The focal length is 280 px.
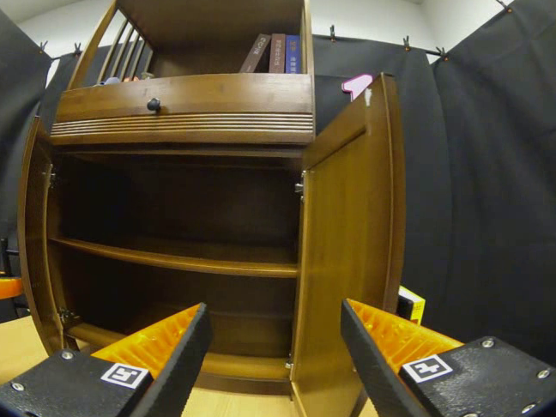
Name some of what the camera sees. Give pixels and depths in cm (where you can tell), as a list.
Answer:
- drawer knob [154,105]: 44.5 cm
- yellow book [413,304]

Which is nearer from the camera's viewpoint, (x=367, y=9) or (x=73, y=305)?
(x=73, y=305)

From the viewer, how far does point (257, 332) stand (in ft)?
2.387

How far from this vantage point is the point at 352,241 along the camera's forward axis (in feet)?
0.800

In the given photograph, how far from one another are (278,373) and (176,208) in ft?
2.150

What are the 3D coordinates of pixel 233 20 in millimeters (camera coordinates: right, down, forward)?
(-153, -737, 733)

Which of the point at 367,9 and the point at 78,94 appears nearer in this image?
the point at 78,94

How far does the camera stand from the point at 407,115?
42.15 inches

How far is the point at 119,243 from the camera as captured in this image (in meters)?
0.636

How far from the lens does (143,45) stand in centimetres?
81.0

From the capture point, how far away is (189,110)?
0.470 m

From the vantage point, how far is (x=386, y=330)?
112mm

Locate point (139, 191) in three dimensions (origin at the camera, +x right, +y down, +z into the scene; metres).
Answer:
(-0.483, -0.055, 0.870)

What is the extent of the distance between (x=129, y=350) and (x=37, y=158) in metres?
0.595

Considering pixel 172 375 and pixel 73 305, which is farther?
pixel 73 305

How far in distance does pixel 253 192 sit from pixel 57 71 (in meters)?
1.327

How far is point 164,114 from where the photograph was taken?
46.7 cm

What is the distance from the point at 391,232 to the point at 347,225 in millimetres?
91
